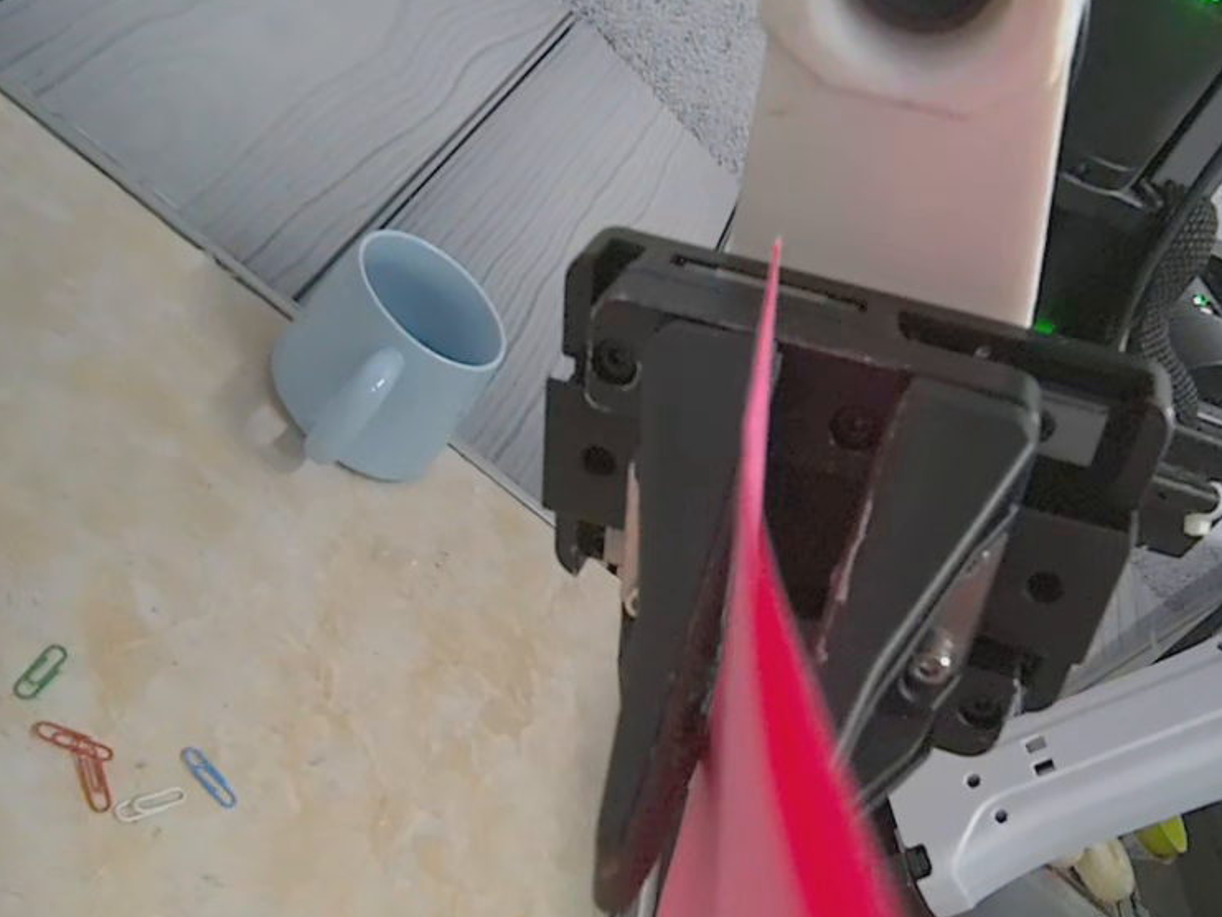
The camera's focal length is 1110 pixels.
A person stands in front of the camera, facing it. Which of their hands, right or left, is farther from the pale blue ceramic mug?
left
Drag the pale blue ceramic mug horizontally toward the nearest side edge of the frame. Which of its sides is at the front, left or right?
left
